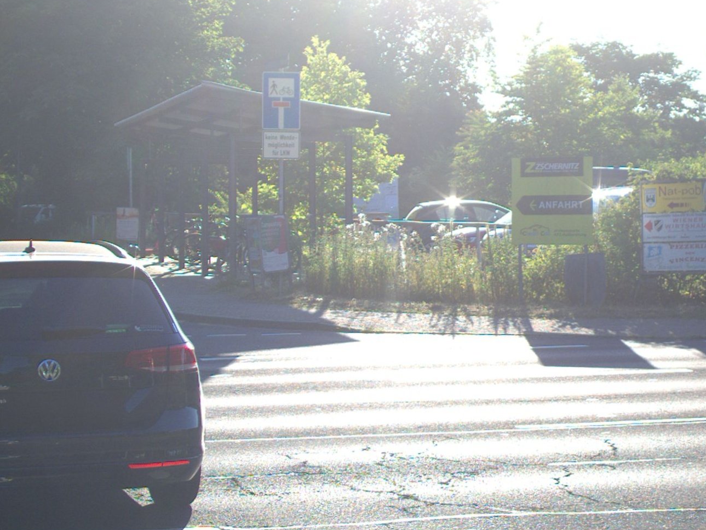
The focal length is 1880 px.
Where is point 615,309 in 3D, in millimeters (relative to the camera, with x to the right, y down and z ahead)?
(3727, 628, 26592)

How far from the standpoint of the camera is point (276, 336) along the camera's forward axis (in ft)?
82.4

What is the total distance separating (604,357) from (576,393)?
3.99 meters

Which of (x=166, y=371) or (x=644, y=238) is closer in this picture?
(x=166, y=371)

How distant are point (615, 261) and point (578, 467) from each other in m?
14.7

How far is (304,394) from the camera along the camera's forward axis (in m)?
17.3

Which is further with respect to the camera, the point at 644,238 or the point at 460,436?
the point at 644,238

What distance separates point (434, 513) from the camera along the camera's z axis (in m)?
10.5

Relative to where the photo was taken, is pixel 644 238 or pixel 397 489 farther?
pixel 644 238

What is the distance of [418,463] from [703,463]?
1.92m

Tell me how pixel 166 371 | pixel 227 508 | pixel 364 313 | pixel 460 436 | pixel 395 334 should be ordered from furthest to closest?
pixel 364 313, pixel 395 334, pixel 460 436, pixel 227 508, pixel 166 371

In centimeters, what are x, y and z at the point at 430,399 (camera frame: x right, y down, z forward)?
(69, 120, 1685)

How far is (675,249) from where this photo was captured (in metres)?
26.9

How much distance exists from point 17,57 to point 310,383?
1895 inches

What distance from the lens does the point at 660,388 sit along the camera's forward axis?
17595 mm

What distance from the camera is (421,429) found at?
1449 centimetres

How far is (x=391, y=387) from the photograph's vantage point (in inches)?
705

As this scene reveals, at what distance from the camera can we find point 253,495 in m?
11.3

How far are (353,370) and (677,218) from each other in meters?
8.38

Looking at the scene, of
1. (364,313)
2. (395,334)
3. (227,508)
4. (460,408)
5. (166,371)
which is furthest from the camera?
(364,313)

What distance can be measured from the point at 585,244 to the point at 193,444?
1832cm

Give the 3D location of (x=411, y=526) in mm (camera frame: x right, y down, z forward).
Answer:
(310, 1384, 10020)

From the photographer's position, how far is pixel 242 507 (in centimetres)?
1072
